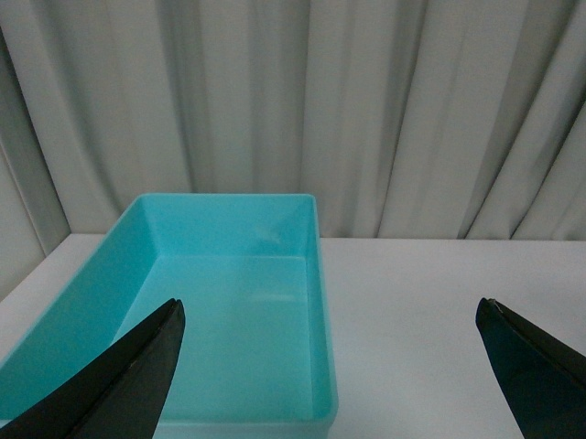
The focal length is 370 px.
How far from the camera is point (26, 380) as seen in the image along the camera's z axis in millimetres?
287

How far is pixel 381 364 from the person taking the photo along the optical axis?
39.5 centimetres

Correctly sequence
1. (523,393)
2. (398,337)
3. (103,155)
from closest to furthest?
(523,393)
(398,337)
(103,155)

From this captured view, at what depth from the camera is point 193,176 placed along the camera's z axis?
0.546 meters

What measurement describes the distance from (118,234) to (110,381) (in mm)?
413

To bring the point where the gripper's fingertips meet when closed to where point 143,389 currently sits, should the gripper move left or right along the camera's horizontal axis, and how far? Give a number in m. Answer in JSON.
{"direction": "left", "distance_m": 0.041}

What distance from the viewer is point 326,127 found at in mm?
490

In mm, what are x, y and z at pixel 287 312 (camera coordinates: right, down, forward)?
(-7, 109, 455)

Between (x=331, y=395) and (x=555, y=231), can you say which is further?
(x=555, y=231)

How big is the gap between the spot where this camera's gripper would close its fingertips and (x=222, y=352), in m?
0.334

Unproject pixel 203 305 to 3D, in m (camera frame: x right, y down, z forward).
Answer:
(-0.113, 0.102, 0.464)

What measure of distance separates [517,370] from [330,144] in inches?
17.51

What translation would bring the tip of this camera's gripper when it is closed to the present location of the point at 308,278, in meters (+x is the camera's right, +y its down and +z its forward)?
(0.012, 0.052, 0.399)

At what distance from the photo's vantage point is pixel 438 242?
59.5 cm

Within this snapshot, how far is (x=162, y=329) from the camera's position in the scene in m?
0.085

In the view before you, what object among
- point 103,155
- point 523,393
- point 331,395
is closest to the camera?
point 523,393

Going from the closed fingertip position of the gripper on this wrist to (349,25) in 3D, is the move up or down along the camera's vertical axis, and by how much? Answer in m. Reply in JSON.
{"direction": "up", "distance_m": 0.252}

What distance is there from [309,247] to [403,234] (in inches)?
7.22

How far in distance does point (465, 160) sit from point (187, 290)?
41.9 cm

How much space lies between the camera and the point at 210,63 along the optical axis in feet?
1.480

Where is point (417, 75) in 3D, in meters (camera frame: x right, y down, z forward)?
(0.152, -0.182, 0.443)

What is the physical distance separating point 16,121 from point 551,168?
2.464ft

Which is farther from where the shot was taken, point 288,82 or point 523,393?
point 288,82

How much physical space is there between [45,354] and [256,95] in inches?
14.30

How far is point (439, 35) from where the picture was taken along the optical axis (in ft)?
1.364

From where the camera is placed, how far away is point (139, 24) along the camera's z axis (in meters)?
0.422

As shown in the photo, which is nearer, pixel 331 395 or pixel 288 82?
pixel 331 395
